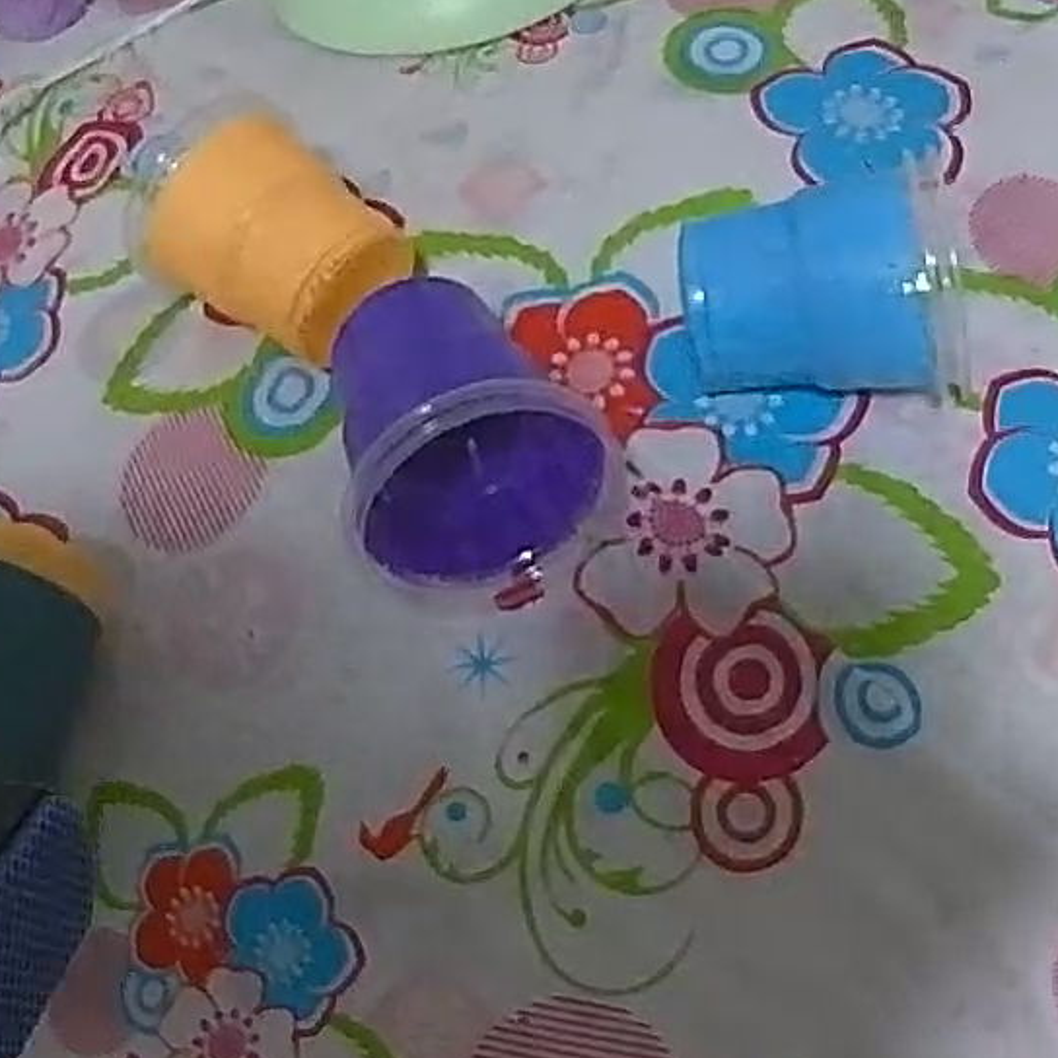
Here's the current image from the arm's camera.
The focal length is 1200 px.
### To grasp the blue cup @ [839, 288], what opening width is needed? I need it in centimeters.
About 8.0 centimeters across.

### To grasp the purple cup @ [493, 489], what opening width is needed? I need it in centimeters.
About 8.9 centimeters across.

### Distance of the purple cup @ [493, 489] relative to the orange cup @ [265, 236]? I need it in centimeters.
Approximately 11.1 centimeters.

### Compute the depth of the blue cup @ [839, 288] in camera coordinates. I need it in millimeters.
The blue cup @ [839, 288] sits about 328 millimeters away.

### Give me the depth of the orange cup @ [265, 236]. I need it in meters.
I'd say 0.369 meters.

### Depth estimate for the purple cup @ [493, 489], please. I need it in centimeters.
35.1 centimeters, roughly.

